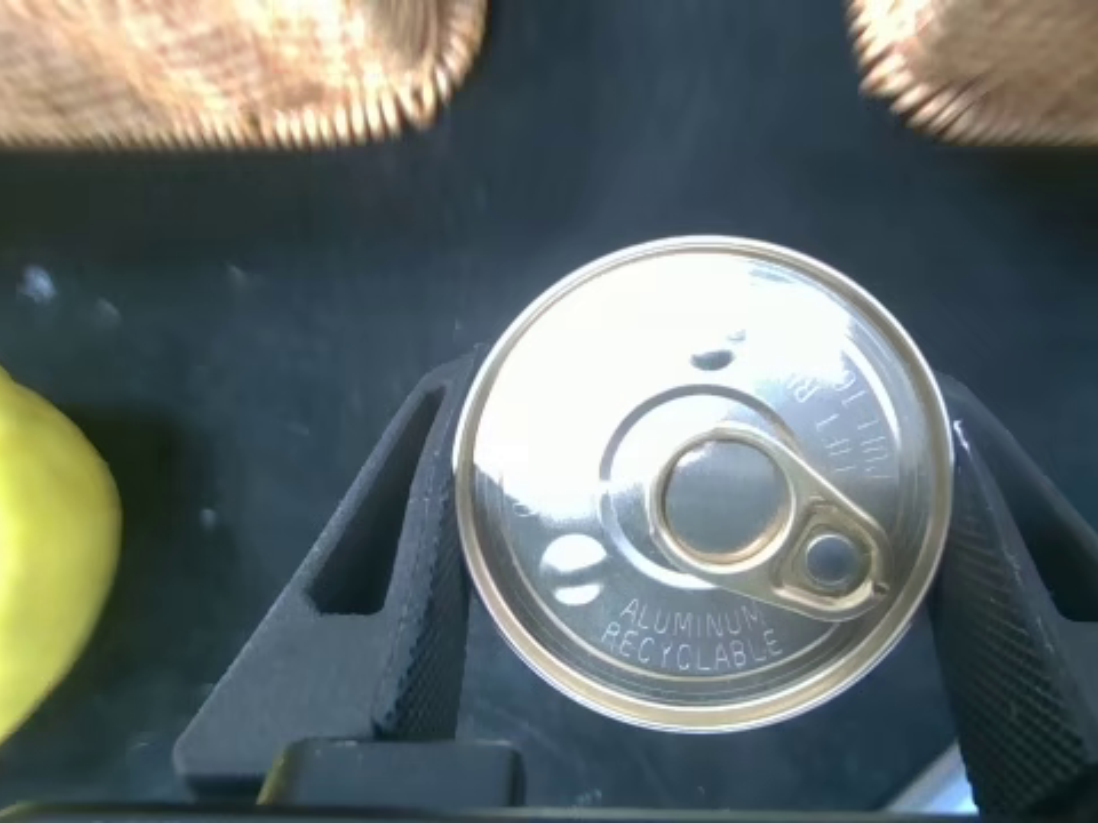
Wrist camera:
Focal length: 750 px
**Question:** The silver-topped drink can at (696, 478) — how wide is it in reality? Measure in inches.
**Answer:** 2.7 in, roughly.

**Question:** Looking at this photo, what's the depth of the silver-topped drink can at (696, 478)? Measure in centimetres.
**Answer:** I'd estimate 10.3 cm.

